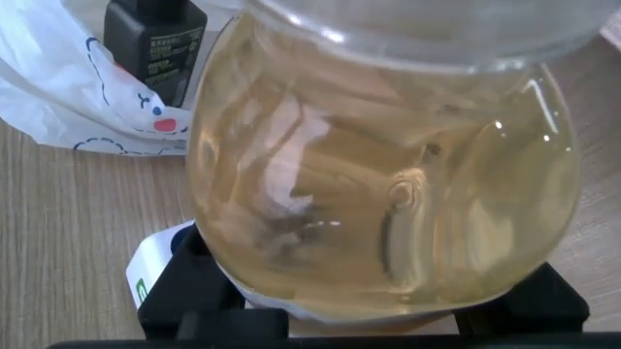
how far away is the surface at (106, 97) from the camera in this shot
20.2 centimeters from the camera.

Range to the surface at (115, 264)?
It's about 20.3 centimeters away.

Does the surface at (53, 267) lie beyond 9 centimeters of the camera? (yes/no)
Yes

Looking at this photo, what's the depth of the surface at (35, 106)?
Maybe 20.5 centimeters.

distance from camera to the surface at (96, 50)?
Its depth is about 18.0 centimeters.

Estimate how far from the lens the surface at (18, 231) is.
I'd estimate 18.6 centimeters.

